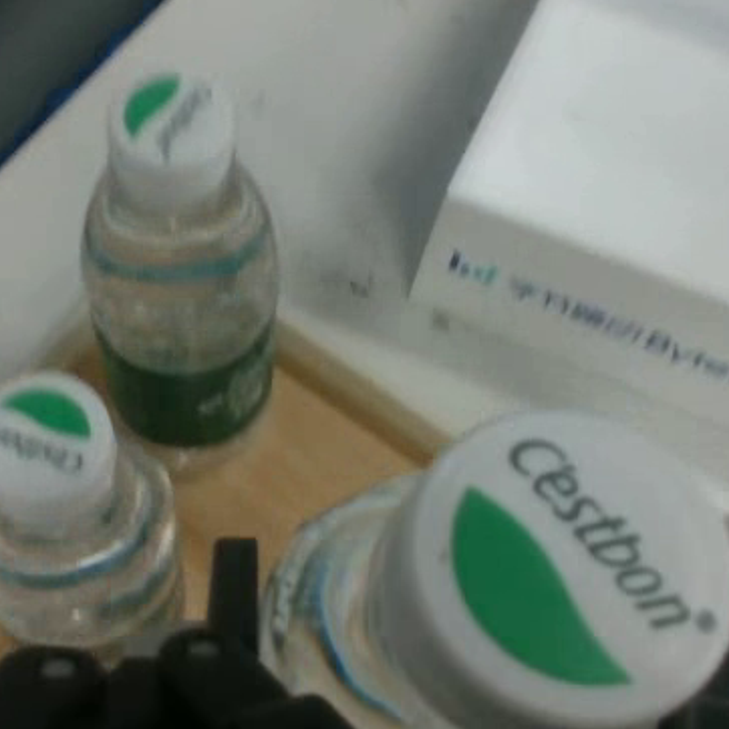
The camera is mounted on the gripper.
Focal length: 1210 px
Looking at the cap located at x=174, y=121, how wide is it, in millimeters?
about 31 mm

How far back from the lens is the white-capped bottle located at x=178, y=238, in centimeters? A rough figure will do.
about 32 cm

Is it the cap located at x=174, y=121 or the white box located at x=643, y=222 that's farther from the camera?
the white box

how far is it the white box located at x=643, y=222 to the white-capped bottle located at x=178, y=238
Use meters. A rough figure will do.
about 0.26 m

